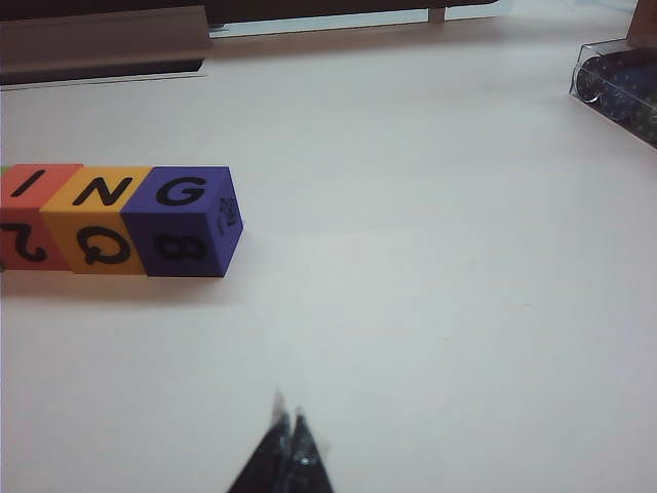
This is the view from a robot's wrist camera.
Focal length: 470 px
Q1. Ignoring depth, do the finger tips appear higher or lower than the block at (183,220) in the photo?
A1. Lower.

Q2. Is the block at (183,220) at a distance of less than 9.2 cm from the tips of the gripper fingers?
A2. No.

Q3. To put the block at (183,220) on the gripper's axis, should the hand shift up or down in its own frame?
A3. Down.

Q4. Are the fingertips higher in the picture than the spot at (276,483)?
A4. Yes.

